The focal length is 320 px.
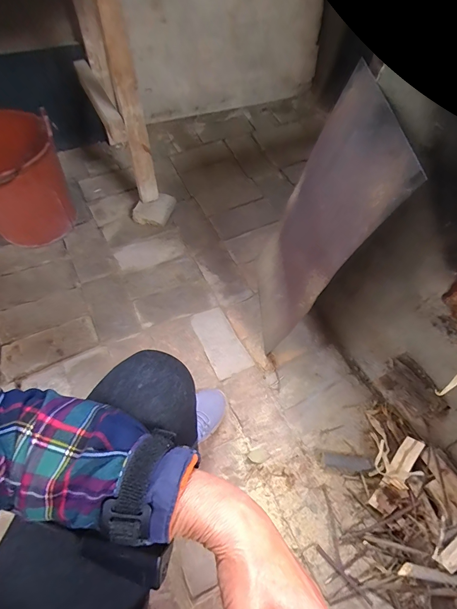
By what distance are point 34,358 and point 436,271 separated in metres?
0.955

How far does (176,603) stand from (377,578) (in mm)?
394

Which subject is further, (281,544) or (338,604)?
(338,604)

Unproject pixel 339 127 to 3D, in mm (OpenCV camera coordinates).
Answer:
(224, -358, 654)

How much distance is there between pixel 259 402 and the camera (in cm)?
82.9

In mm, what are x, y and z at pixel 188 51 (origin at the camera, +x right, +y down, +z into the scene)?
(-151, -947, 1216)

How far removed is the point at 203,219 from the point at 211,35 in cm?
70.9

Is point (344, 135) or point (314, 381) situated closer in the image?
point (344, 135)

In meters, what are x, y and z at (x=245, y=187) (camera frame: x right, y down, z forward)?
(0.063, -0.439, 1.220)

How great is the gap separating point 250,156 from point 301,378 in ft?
2.993

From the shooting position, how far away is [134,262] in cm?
104.3

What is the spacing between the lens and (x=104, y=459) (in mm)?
241

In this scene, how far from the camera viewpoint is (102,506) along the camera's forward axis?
23.7cm

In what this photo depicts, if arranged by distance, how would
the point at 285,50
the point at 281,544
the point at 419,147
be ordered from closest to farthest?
the point at 281,544 < the point at 419,147 < the point at 285,50

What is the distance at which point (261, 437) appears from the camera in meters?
0.784

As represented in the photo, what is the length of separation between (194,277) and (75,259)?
37.8 centimetres

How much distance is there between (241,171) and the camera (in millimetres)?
1252

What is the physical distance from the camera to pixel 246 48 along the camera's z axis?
128.0cm

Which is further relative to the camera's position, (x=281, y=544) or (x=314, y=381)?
(x=314, y=381)

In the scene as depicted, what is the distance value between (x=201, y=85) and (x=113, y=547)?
4.920 feet

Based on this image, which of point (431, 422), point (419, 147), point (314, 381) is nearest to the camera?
point (419, 147)

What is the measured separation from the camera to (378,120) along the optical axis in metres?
0.531

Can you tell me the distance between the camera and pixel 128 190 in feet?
3.955
